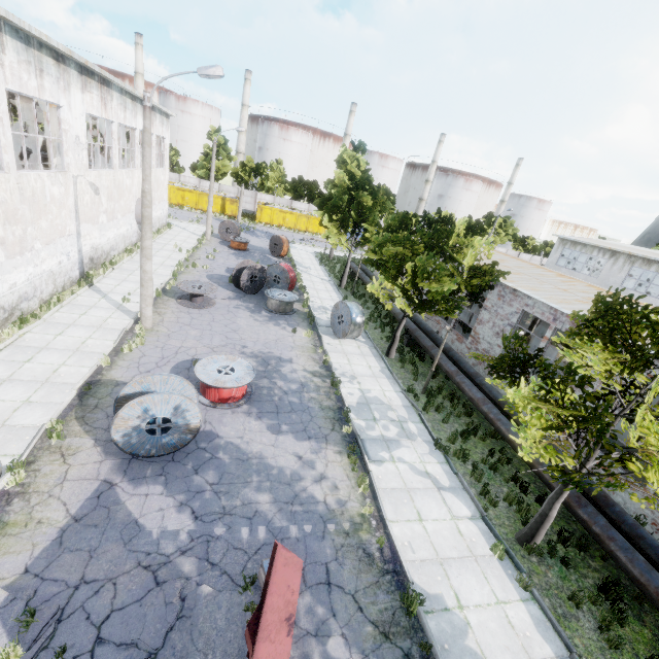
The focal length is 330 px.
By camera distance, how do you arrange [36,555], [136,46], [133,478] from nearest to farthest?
[36,555], [133,478], [136,46]

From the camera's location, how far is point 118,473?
8188 millimetres

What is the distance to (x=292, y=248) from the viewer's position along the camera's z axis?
37688 mm

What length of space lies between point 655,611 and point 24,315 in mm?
22285

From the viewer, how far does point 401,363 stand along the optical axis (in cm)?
1720

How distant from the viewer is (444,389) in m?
15.8

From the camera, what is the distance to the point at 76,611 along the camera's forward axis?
571 cm

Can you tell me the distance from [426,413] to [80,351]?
13.5 meters

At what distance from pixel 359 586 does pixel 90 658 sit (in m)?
4.83

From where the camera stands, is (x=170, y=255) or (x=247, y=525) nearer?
(x=247, y=525)

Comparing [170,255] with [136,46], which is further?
[136,46]

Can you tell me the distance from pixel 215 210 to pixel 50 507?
45982 millimetres

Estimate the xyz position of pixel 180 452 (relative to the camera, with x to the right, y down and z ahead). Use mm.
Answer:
(-4131, 3416, 9148)

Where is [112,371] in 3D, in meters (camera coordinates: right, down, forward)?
(-7.62, 1.47, 11.59)

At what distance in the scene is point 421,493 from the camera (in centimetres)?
975

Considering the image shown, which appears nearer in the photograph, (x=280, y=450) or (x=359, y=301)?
(x=280, y=450)

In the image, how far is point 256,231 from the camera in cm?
4259

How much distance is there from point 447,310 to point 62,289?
18265mm

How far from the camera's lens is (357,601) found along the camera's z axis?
6.81 m

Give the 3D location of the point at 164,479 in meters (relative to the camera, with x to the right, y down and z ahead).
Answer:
(-4.17, 3.78, 8.31)

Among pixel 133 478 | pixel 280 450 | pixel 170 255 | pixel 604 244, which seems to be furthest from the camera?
pixel 604 244

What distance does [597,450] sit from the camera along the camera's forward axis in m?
7.70

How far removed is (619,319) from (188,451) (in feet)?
35.0
